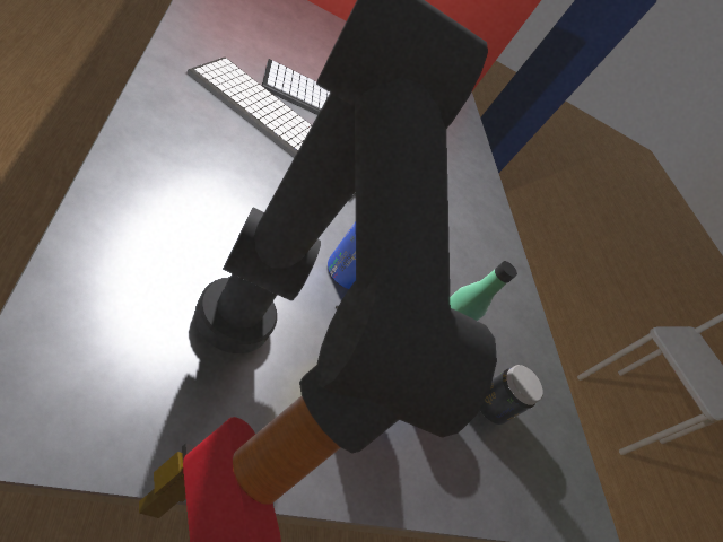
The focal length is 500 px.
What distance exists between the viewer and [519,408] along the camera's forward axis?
836 millimetres

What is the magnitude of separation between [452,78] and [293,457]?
0.28 metres

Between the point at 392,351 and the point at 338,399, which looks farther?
the point at 338,399

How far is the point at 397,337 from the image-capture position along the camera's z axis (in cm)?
31.4

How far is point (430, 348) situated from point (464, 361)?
0.03 metres

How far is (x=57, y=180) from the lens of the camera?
1738 millimetres

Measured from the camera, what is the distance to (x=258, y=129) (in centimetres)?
106.2

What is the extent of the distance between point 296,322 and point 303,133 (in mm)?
491

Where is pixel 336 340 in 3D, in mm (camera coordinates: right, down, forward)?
(-18, 49, 353)

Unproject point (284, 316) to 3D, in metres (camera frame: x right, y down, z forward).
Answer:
(-0.124, 0.073, 0.801)

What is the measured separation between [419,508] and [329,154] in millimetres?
536

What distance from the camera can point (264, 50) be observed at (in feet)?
4.21

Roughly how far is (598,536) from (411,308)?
764 mm

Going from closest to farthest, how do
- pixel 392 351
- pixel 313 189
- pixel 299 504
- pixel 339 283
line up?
pixel 392 351, pixel 313 189, pixel 299 504, pixel 339 283

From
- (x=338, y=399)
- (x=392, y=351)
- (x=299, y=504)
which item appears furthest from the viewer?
(x=299, y=504)

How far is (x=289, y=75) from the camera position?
1.23 meters

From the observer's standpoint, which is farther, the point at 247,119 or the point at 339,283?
the point at 247,119

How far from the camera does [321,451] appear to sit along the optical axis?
1.153 ft

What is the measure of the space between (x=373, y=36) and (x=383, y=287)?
0.16m

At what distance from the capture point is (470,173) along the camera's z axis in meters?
1.43

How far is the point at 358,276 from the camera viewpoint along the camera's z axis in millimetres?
354

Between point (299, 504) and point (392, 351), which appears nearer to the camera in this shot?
point (392, 351)

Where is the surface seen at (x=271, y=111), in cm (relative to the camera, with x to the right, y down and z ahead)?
(-19.8, -35.2, 110.3)
